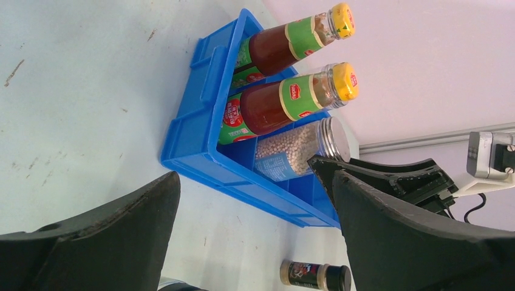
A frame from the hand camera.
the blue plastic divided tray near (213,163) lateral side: left
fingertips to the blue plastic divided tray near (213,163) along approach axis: 68 mm
